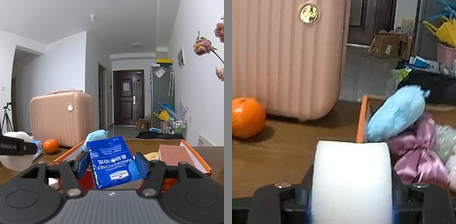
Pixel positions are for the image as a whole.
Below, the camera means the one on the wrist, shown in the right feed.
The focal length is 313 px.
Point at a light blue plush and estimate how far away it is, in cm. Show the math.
Location: (397, 113)
Edges: (384, 101), (406, 128)
Size in the image = √((406 − 384)² + (128 − 101)²) = 35 px
Physical size ≈ 4.1 cm
Distance = focal length × physical size / size in the image = 313 × 4.1 / 35 = 36.7 cm
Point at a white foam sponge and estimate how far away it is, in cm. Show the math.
Location: (353, 184)
Edges: (310, 198), (392, 201)
Size in the image = √((392 − 310)² + (201 − 198)²) = 82 px
Physical size ≈ 2.9 cm
Distance = focal length × physical size / size in the image = 313 × 2.9 / 82 = 11.1 cm
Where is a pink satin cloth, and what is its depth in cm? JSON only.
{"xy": [418, 152], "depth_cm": 34.3}
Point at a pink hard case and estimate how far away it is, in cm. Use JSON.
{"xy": [259, 42], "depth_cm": 45.6}
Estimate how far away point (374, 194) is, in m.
0.106
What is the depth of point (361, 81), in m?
3.283
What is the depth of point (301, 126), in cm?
49.4
